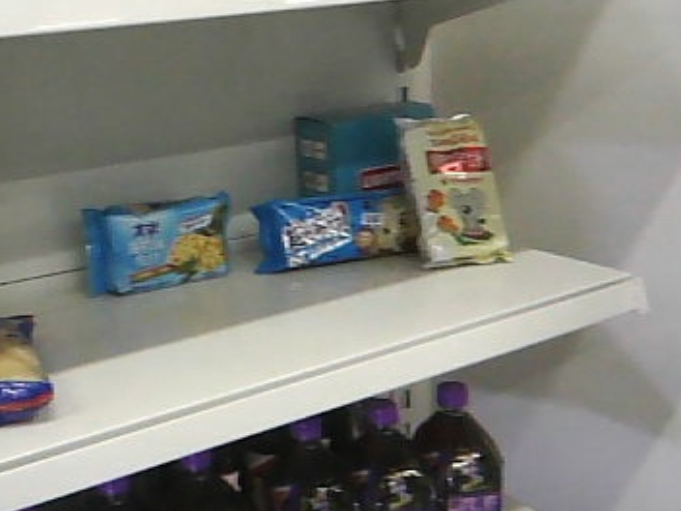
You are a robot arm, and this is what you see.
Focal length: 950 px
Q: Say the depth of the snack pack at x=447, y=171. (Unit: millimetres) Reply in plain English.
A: The distance between the lens and the snack pack at x=447, y=171 is 963mm.
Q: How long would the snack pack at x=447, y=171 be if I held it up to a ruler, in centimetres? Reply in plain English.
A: The estimate for the length of the snack pack at x=447, y=171 is 15.3cm.
